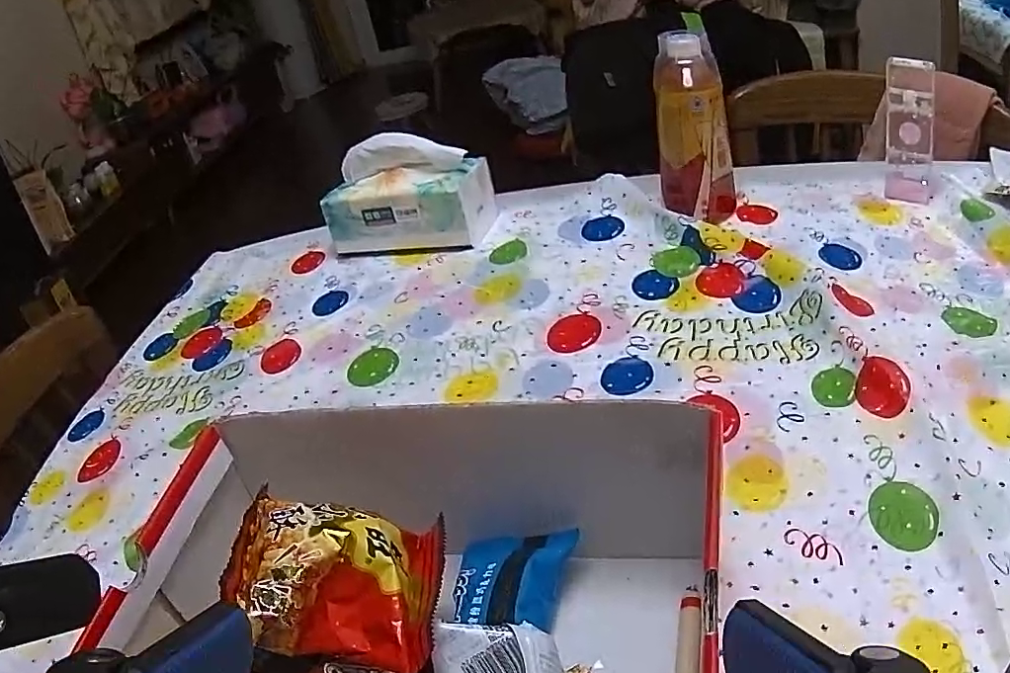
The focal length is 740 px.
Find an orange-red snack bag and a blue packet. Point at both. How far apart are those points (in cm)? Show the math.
Orange-red snack bag: pixel (339, 574), depth ~ 30.9 cm
Blue packet: pixel (517, 574), depth ~ 37.3 cm
Offset across the image ~ 7.9 cm
Depth offset = 37.3 - 30.9 = 6.4 cm
Total distance = sqrt(offset across the image**2 + depth offset**2) = sqrt(7.9**2 + 6.4**2) = 10.2 cm
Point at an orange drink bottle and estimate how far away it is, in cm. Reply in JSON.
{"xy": [695, 125], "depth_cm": 60.8}
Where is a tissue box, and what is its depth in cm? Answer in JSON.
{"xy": [413, 204], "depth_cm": 70.6}
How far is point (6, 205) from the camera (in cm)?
211.3
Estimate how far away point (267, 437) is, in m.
0.408
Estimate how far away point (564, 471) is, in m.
0.377
